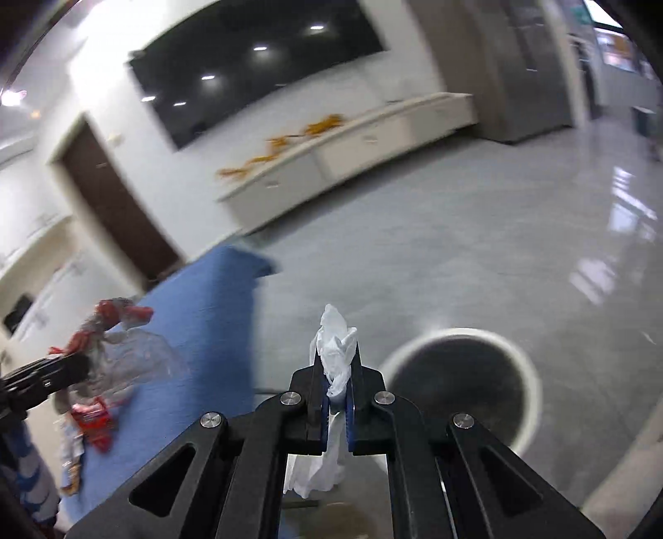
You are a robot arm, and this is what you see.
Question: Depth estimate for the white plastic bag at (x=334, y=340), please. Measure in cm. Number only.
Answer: 10.3

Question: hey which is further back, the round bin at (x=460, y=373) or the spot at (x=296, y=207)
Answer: spot at (x=296, y=207)

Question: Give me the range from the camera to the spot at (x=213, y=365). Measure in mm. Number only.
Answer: 265

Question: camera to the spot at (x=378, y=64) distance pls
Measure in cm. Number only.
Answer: 125.9

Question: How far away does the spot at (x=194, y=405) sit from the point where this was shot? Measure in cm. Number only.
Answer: 21.0

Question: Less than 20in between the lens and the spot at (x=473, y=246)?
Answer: no

